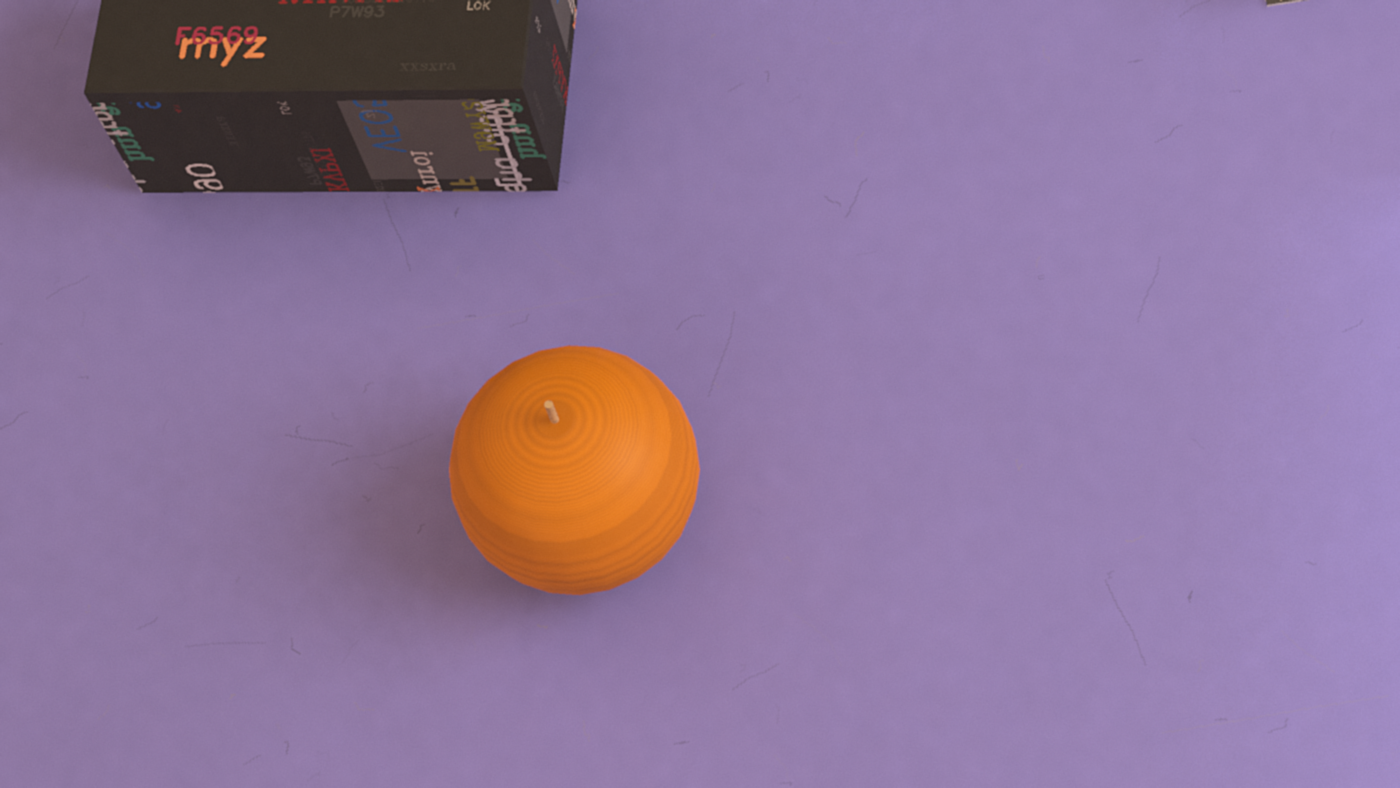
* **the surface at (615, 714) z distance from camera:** 0.898 m
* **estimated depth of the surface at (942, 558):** 0.907 m
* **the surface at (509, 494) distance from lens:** 0.866 m
